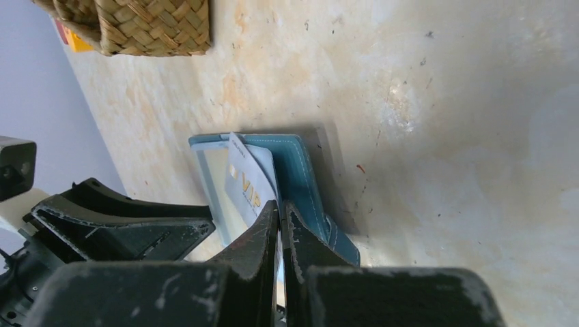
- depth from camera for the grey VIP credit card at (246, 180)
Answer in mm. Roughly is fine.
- 180 mm.
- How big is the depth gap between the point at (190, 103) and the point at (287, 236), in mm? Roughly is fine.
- 147 mm.
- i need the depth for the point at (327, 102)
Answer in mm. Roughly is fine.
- 137 mm.
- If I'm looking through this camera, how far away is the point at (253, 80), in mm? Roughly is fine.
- 171 mm.
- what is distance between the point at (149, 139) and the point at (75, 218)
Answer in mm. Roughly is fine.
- 173 mm.
